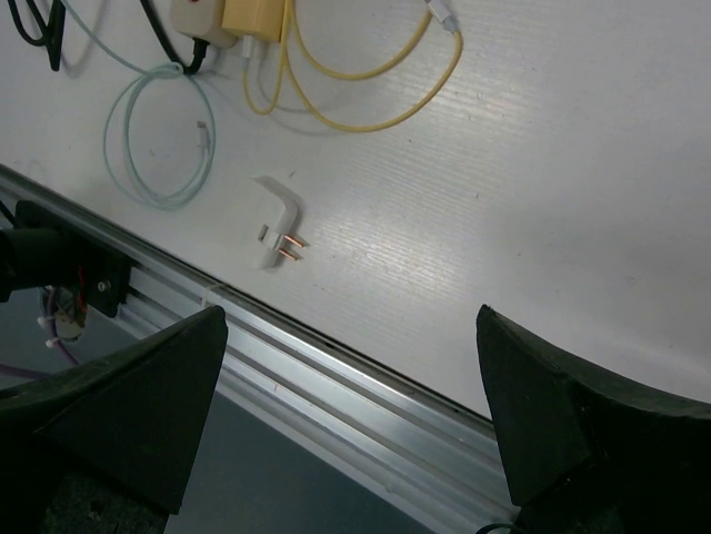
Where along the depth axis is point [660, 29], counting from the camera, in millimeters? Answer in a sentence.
The distance from the camera to point [660, 29] is 227 mm.
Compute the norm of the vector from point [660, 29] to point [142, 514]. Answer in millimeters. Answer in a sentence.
The Euclidean distance from point [660, 29] to point [142, 514] measures 302 mm.
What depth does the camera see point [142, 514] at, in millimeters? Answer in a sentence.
The range from the camera to point [142, 514] is 96 mm.
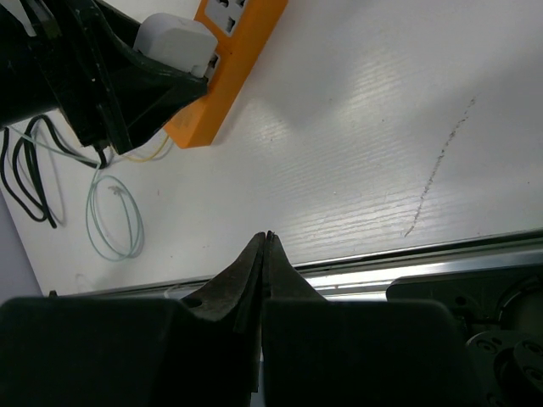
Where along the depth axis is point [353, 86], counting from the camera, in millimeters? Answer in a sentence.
The distance from the camera to point [353, 86] is 233 mm.
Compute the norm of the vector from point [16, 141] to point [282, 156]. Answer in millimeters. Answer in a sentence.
The Euclidean distance from point [16, 141] to point [282, 156] measures 587 mm.
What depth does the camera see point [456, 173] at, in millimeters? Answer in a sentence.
The range from the camera to point [456, 173] is 210 mm.
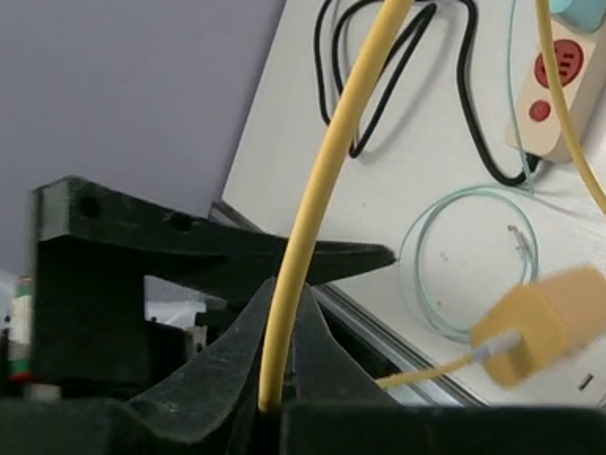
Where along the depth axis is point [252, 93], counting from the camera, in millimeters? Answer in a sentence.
The distance from the camera to point [252, 93] is 835 mm.
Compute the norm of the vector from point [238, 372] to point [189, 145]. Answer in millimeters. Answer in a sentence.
The Euclidean distance from point [238, 372] to point [189, 145] measures 749 mm.
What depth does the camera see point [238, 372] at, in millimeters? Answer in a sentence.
The range from the camera to point [238, 372] is 90 mm.
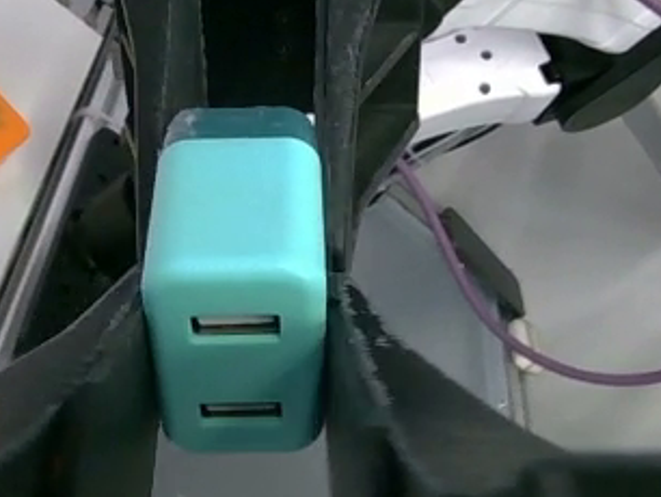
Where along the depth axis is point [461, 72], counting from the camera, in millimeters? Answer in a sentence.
The distance from the camera to point [461, 72] is 491 mm.
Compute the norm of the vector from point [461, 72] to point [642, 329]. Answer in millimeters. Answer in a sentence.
The Euclidean distance from point [461, 72] to point [642, 329] measures 830 mm.
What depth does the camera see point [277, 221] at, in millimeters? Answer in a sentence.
The range from the camera to point [277, 221] is 122 mm.
